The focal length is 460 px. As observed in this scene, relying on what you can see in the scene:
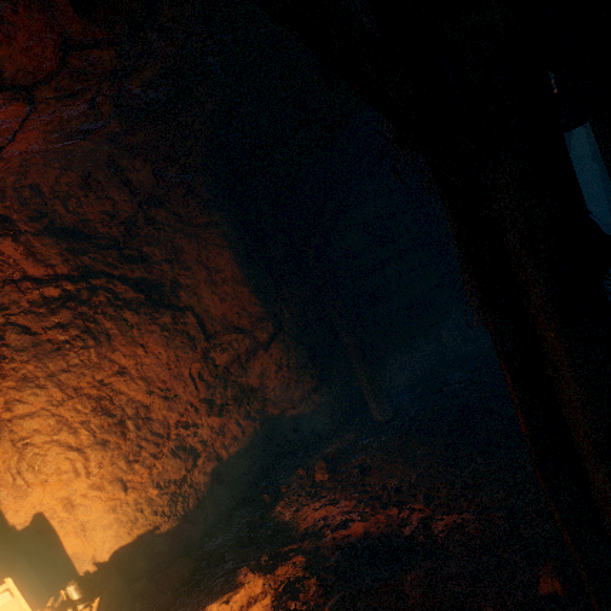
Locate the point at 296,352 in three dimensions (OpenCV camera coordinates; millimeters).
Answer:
(-119, 732, 6903)

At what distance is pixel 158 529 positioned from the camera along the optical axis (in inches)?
208

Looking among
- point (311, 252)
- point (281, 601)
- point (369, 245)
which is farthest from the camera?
point (369, 245)

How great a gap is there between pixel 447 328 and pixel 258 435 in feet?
12.1

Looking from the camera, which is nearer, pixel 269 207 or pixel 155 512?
pixel 155 512

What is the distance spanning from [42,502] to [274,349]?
340 cm

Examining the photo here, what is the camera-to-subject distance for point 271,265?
21.9ft

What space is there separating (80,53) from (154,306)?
3.16 meters

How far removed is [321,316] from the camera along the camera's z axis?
712 cm

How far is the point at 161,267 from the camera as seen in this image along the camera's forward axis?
6007 millimetres

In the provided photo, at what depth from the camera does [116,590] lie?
14.8ft

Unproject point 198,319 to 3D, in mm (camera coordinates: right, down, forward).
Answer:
(-1430, 214, 6232)

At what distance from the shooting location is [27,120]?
3.72 metres

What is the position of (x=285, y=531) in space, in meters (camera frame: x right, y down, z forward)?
(-0.23, 2.62, 5.04)

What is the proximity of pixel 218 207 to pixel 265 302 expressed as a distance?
1.42 m

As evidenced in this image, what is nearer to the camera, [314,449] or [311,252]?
[311,252]

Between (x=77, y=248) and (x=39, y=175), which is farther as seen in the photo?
(x=77, y=248)

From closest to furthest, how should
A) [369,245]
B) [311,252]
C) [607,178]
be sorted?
[311,252], [369,245], [607,178]

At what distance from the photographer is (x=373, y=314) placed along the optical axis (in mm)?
7131

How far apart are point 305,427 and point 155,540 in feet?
8.84

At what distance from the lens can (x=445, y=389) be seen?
6.83 meters

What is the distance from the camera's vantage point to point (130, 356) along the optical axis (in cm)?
571

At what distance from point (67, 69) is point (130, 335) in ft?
10.4
